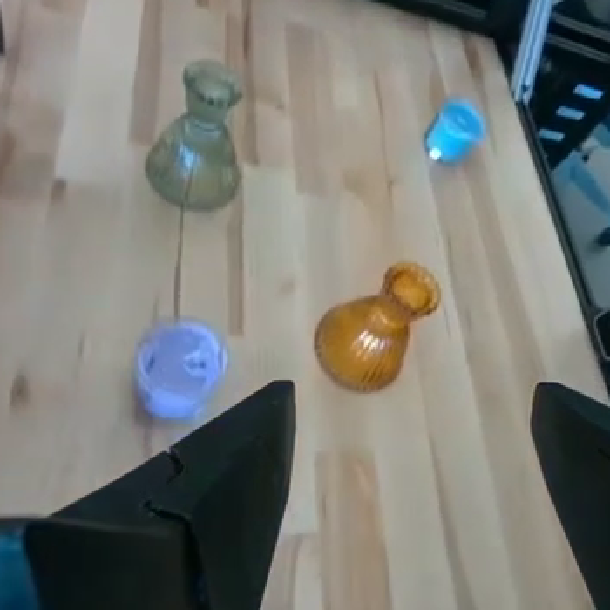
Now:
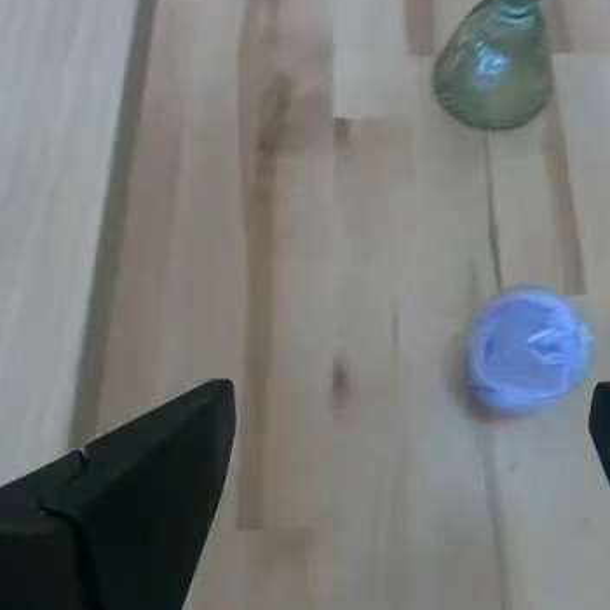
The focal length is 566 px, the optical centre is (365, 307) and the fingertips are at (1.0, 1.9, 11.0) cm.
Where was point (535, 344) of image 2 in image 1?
[188, 362]
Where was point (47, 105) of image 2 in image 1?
out of view
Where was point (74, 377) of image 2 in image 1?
out of view
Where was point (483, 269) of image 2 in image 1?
[164, 311]
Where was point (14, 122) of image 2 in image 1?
out of view
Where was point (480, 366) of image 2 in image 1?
[142, 376]
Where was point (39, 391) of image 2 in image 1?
out of view
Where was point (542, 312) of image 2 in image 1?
[197, 339]
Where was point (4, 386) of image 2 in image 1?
out of view
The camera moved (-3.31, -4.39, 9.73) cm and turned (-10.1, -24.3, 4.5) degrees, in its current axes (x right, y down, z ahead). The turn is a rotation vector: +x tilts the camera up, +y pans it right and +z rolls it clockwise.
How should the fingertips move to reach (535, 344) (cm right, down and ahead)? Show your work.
Match in image 1: (188, 362)
Lens distortion: small
Without the rotation = (188, 362) rotated by (10.1, 24.3, -4.5) degrees = (435, 264)
Shift in x = 435 - 535 = -100 px
Pixels from centre = 435 - 365 = 70 px
Depth = (focal length · move right - pixels from centre · move ahead) / shift = (566 · (-3.31) - 70 · 9.73) / (-100) = (-1873.46 - 681.1) / (-100) = -2554.56 / (-100) = 25.5 cm
Right of the camera = (x - centre x) · depth / focal length = (535 - 365) · 25.5 / 566 = 7.7 cm
Down from the camera = (y - centre y) · depth / focal length = (344 - 307) · 25.5 / 566 = 1.7 cm
From the fingertips = (right, down, depth) - fingertips = (7.7, 1.7, 25.5) - (1.0, 1.9, 11.0) = (6.7, -0.2, 14.5) cm
Would the fingertips close on that exact spot? no
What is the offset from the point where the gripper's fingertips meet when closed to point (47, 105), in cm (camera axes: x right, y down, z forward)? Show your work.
Match in image 1: out of view, so can't triangulate
Estimated depth ≈ 17.1 cm
Right of the camera = (x - centre x) · depth / focal length = (47 - 365) · 17.1 / 566 = -9.6 cm
Down from the camera = (y - centre y) · depth / focal length = (105 - 307) · 17.1 / 566 = -6.1 cm
From the fingertips = (right, down, depth) - fingertips = (-9.6, -6.1, 17.1) - (1.0, 1.9, 11.0) = (-10.6, -8.0, 6.1) cm
Would the fingertips close on that exact spot? no
